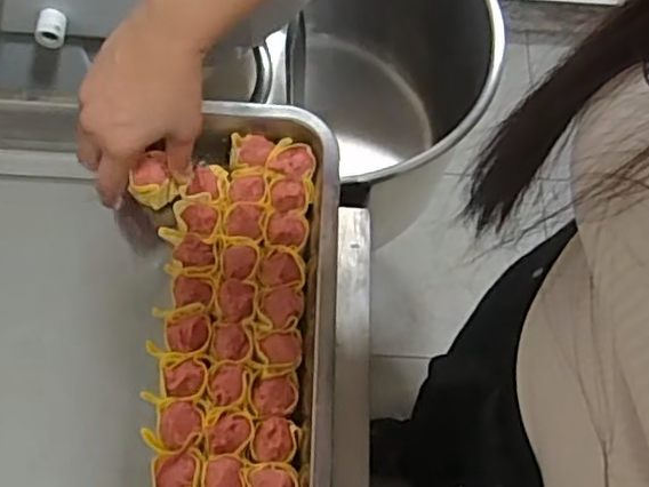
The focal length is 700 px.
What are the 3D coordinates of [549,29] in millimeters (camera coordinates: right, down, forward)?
(518, -494, 1609)

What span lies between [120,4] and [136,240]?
0.729ft

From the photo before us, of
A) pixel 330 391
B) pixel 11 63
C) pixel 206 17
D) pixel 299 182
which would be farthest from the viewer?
pixel 11 63

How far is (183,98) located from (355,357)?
21.2 centimetres

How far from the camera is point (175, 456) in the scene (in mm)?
430

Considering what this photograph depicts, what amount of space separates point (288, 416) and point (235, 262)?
11.1cm

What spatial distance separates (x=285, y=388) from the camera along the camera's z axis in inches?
17.75

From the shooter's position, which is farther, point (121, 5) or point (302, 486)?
point (121, 5)

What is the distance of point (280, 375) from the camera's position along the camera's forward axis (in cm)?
45.6

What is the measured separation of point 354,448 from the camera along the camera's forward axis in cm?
48.1

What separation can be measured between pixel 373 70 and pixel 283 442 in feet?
2.842

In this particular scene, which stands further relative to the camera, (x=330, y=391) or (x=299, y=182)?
(x=299, y=182)

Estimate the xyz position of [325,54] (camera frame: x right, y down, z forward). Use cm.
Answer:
(0.1, -31.4, 116.0)

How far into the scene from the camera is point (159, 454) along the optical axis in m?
0.432

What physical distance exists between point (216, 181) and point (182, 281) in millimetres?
77

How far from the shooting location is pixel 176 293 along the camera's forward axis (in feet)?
1.561

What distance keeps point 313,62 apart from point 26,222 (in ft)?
2.373

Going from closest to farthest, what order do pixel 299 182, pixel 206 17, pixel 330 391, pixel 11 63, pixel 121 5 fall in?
pixel 206 17
pixel 330 391
pixel 299 182
pixel 121 5
pixel 11 63

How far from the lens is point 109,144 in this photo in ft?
1.433

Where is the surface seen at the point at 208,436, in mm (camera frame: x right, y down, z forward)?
(-73, 121, 438)

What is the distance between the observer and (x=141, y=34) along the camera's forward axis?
41.1cm

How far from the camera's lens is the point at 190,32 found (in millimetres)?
405

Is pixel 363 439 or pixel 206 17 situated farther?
pixel 363 439
